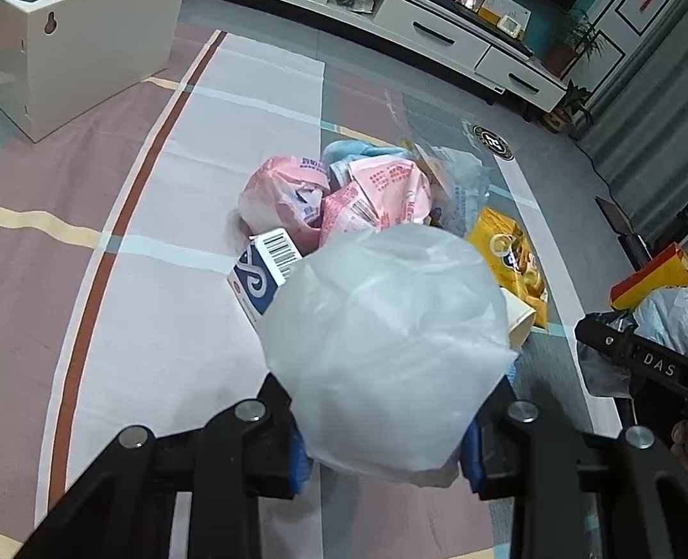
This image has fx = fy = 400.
Depth of the crumpled white plastic bag located at x=386, y=341 from the viewer? Roughly is fine.
~0.08 meters
Depth of pixel x=595, y=255 from the viewer? Roughly is fine.
~1.47 meters
Depth of pixel x=618, y=83 from the viewer? Roughly is fine.
~1.97 meters
Depth of pixel x=675, y=119 from the viewer? Roughly is fine.
~1.61 meters
Depth of pixel x=305, y=352 from the viewer? Roughly is fine.
~0.09 meters
Depth of pixel x=669, y=8 from the viewer? Roughly is fine.
~1.45 meters
